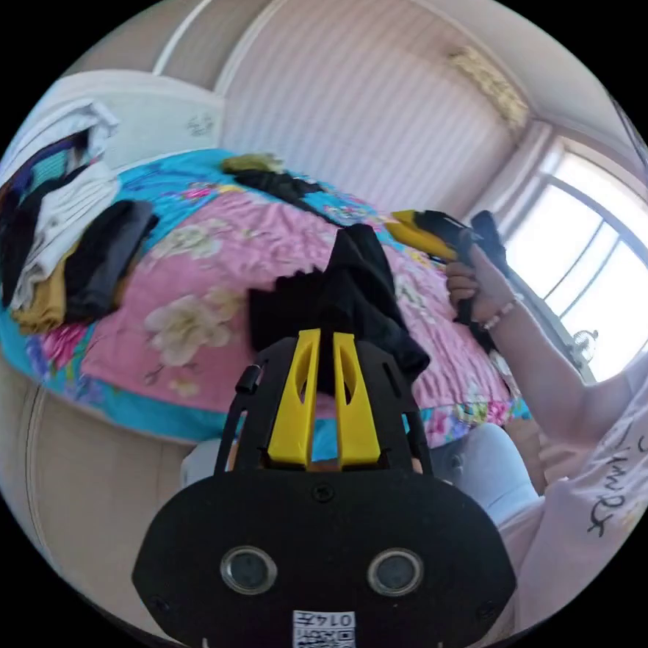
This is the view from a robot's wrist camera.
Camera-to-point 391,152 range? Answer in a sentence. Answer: It's roughly 168.3 cm from the lens.
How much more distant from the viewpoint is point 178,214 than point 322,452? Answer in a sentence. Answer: That's about 18.2 cm.
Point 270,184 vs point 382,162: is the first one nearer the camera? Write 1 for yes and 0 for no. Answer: 1
